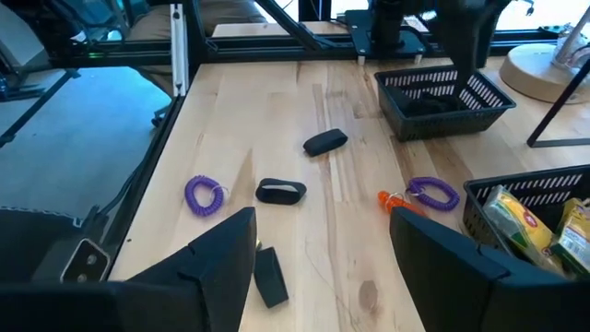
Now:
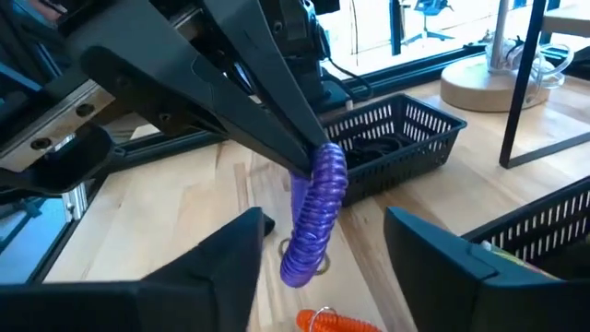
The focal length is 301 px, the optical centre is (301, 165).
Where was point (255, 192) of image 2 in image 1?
[331, 112]
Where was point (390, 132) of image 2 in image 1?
[449, 93]
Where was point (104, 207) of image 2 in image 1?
[203, 92]
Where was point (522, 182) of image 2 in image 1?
[537, 159]
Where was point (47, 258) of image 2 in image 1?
[166, 122]
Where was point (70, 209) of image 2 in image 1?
[178, 86]
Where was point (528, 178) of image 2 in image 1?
[543, 158]
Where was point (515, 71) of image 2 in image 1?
[575, 70]
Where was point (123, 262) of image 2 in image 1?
[229, 138]
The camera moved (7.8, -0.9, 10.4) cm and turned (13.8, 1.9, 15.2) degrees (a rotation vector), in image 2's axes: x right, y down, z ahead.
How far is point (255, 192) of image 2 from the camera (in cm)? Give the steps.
Match in image 1: (331, 112)
Lens distortion: small
Corrected for the turn = (331, 112) rotated by (-13.8, -1.9, -15.2) degrees = (315, 180)
Shift in x = 315 − 255 = 60 px
Pixels from centre = 315 − 301 = 14 px
Depth = (focal length × move right − pixels from centre × move ahead) / shift = (301 × 7.8 − 14 × 10.4) / 60 = (2347.8 − 145.6) / 60 = 2202.2 / 60 = 36.7 cm
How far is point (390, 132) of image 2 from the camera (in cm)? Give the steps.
Match in image 1: (449, 93)
Lens distortion: small
Corrected for the turn = (449, 93) rotated by (-13.8, -1.9, -15.2) degrees = (418, 134)
Shift in x = 418 − 390 = 28 px
Pixels from centre = 418 − 301 = 117 px
Depth = (focal length × move right − pixels from centre × move ahead) / shift = (301 × 7.8 − 117 × 10.4) / 28 = (2347.8 − 1216.8) / 28 = 1131 / 28 = 40.4 cm
